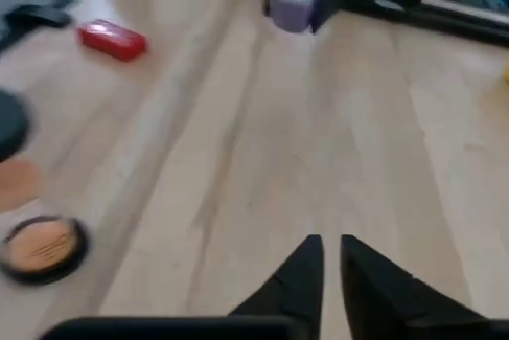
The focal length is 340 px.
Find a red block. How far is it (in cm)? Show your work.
Location: (106, 37)
Edge pixels: (80, 27), (143, 52)
Size in pixels = sqrt((143 - 80)^2 + (52 - 27)^2) = 68 px
Actual size: about 6.7 cm
Distance = focal length * actual size / size in pixels = 340 * 6.7 / 68 = 33.5 cm
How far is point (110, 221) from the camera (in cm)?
22.2
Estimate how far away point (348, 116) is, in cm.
35.7
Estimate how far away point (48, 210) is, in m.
0.219
